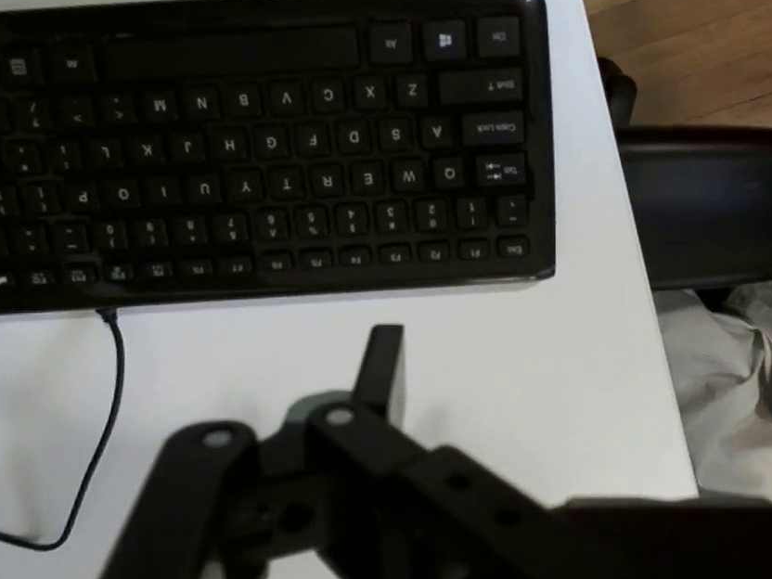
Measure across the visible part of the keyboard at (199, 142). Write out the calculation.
Actual size ≈ 13.7 cm
Opposite edges: (190, 0), (209, 299)
Apparent size = √((209 - 190)² + (299 - 0)²) = 300 px
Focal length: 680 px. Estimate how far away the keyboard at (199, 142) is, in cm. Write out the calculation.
Distance = focal length × actual size / apparent size = 680 × 13.7 / 300 = 31.1 cm
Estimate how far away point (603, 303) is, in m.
0.357
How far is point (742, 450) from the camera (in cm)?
58.4
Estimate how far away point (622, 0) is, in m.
0.989
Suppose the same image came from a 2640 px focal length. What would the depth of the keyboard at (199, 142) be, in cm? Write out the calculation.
Distance = focal length × actual size / apparent size = 2640 × 13.7 / 300 = 120.6 cm
